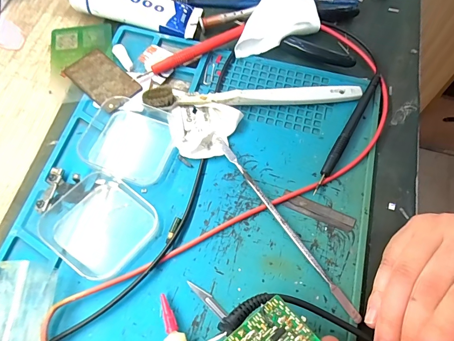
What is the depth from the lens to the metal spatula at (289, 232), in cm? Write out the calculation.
Opposite edges: (216, 137), (360, 322)
True size across the view ~ 17.3 cm
Size in the image = sqrt((360 - 216)**2 + (322 - 137)**2) = 234 px
Focal length ~ 310 px
Distance = focal length * true size / size in the image = 310 * 17.3 / 234 = 22.9 cm
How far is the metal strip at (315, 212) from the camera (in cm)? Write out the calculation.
Opposite edges: (288, 200), (353, 228)
True size across the view ~ 5.4 cm
Size in the image = sqrt((353 - 288)**2 + (228 - 200)**2) = 71 px
Distance = focal length * true size / size in the image = 310 * 5.4 / 71 = 23.6 cm
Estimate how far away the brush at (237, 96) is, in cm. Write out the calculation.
Opposite edges: (142, 96), (361, 96)
True size across the view ~ 18.4 cm
Size in the image = 361 - 142 = 219 px
Distance = focal length * true size / size in the image = 310 * 18.4 / 219 = 26.0 cm
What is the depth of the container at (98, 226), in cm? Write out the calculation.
Opposite edges: (64, 261), (135, 191)
True size across the view ~ 7.1 cm
Size in the image = sqrt((135 - 64)**2 + (261 - 191)**2) = 100 px
Distance = focal length * true size / size in the image = 310 * 7.1 / 100 = 22.0 cm
